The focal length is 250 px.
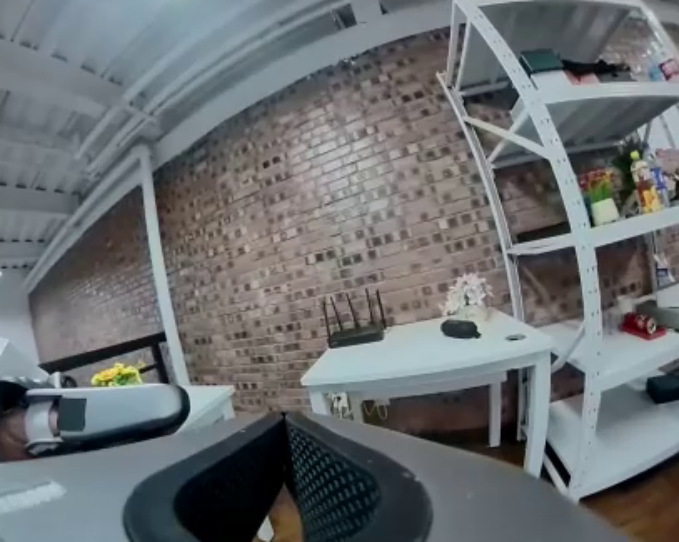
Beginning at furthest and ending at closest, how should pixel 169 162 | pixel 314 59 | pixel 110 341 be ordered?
pixel 110 341 > pixel 169 162 > pixel 314 59

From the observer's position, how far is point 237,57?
126.3 centimetres

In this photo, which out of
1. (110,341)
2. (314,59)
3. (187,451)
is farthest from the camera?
(110,341)

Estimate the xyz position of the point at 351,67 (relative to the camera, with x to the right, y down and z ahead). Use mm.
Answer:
(125, -1248, 1359)

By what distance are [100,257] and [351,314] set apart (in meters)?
2.686

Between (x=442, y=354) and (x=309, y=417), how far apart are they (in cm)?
79.4

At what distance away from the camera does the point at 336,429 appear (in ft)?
0.290

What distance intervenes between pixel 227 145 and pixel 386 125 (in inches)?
41.43

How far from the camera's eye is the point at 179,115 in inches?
65.27

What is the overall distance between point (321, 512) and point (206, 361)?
1.888 m

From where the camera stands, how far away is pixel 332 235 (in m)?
1.393

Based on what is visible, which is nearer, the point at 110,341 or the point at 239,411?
the point at 239,411

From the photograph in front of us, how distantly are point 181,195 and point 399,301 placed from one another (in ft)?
5.624

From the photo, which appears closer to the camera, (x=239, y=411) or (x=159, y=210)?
(x=239, y=411)

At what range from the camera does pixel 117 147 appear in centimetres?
147.1

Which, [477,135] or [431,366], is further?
[477,135]

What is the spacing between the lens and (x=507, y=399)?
1.151 m

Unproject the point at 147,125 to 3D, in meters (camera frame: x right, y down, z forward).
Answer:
(-1.490, -1.242, 1.537)

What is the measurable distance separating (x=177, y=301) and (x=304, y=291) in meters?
1.063

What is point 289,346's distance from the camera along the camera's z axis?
1445 millimetres

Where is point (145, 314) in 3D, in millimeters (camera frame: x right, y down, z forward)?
(-1668, 366, 1760)

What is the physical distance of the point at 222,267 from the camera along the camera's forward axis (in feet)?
5.121

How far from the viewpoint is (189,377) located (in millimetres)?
1636
